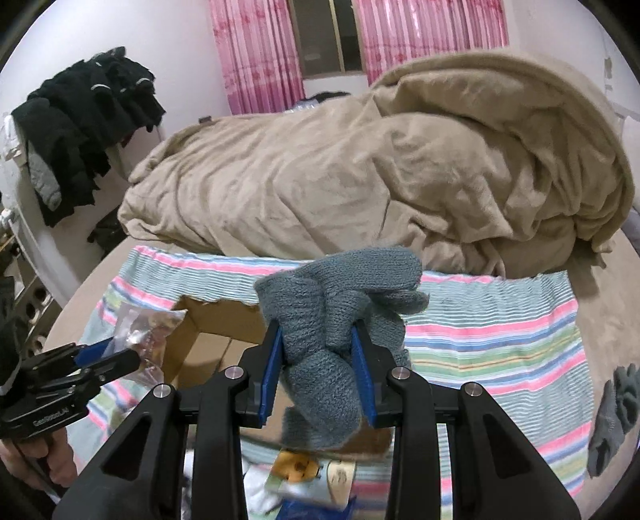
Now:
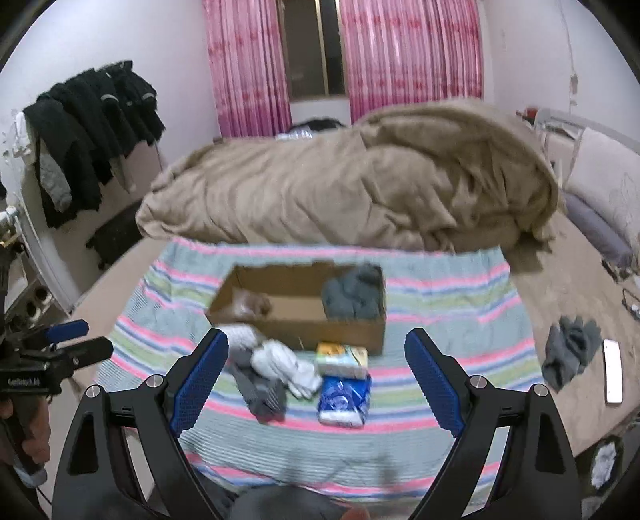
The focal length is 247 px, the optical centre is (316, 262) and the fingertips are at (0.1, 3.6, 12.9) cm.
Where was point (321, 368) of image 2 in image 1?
[274, 493]
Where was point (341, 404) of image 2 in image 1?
out of view
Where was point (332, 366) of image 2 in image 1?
[293, 497]
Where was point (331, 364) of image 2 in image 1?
[289, 495]
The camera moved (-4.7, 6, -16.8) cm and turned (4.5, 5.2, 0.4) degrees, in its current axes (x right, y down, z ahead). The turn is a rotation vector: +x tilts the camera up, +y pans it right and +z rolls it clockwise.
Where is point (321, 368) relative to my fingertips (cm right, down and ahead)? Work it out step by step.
Same point in image 1: (274, 493)
Lens distortion: too large to triangulate
Depth by eye ≈ 27.6 cm
Right of the camera ≈ 0.5 cm
Down from the camera ≈ 12.6 cm
Offset = (right, down, depth) - fingertips = (0.5, 12.6, 27.6) - (0.1, 3.6, 12.9) = (0.4, 9.0, 14.7) cm
Is that point where the fingertips would close? no
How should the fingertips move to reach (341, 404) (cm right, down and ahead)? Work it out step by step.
Same point in image 1: out of view, so can't triangulate
Depth by eye ≈ 25.3 cm
Right of the camera ≈ 2.9 cm
Down from the camera ≈ 16.5 cm
Offset = (right, down, depth) - fingertips = (2.9, 16.5, 25.3) - (0.1, 3.6, 12.9) = (2.8, 12.9, 12.4) cm
Is that point where the fingertips would close? no
